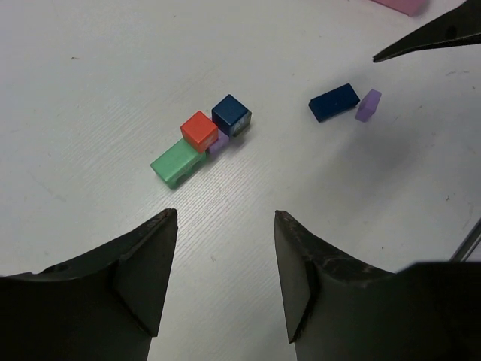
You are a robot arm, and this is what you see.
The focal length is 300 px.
**If the small purple block at (368, 105) were slid straight up to the top edge of the photo, would it still be in the left half?**
no

**If horizontal pixel positions are counted from the image's right edge, is the small purple block at (368, 105)'s value smaller or larger than the gripper's?**
smaller

